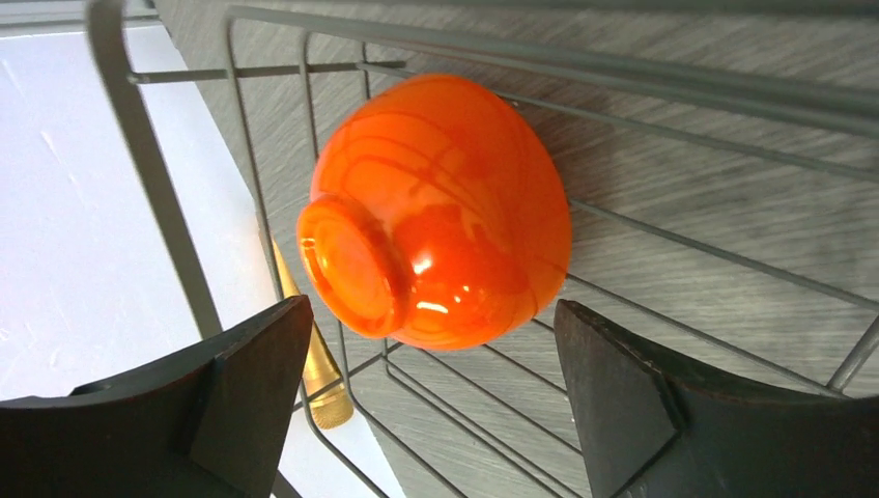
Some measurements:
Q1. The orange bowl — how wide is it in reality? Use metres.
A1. approx. 0.095m

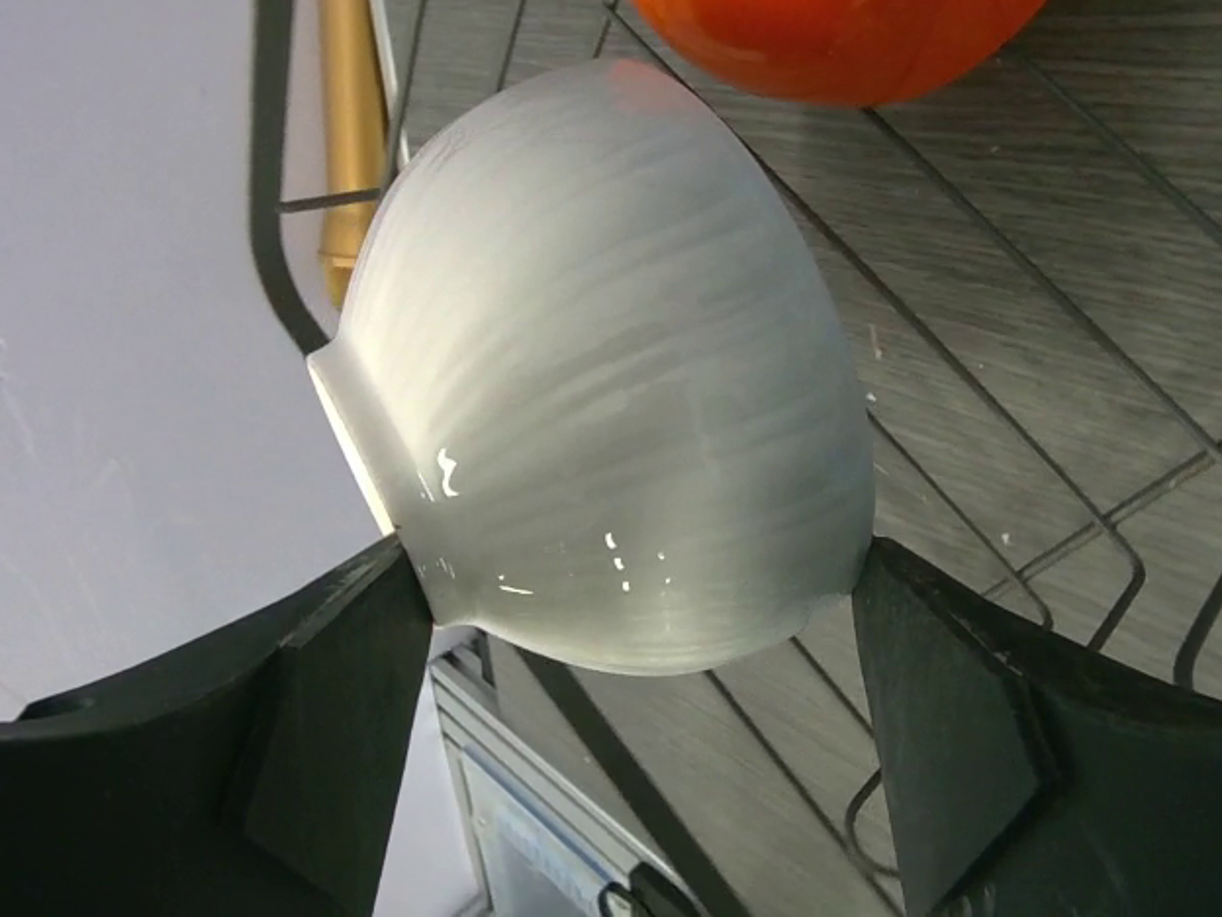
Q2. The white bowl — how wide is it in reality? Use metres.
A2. approx. 0.074m

